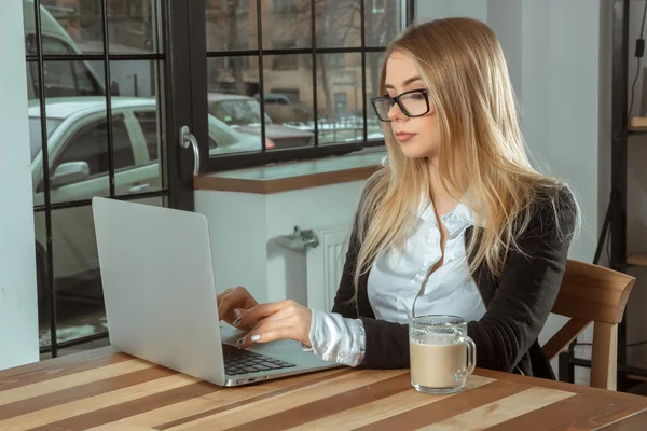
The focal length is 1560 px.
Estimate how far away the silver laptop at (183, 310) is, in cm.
204.5
